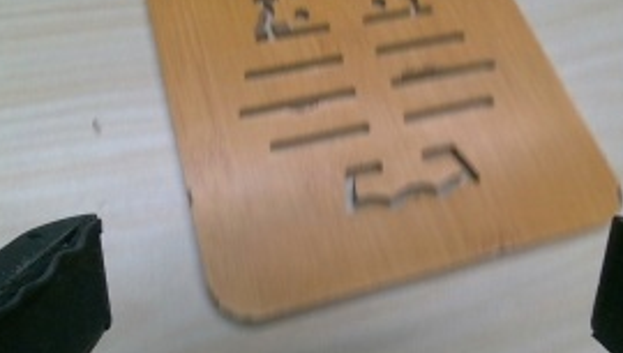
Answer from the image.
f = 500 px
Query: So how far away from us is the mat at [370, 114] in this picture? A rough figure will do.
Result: It's 18 centimetres away.
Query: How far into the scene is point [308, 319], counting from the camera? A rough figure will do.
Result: 15 centimetres from the camera.
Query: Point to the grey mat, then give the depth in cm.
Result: I can't see the grey mat here.
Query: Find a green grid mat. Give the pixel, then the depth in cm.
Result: No green grid mat in view, so I can't say.
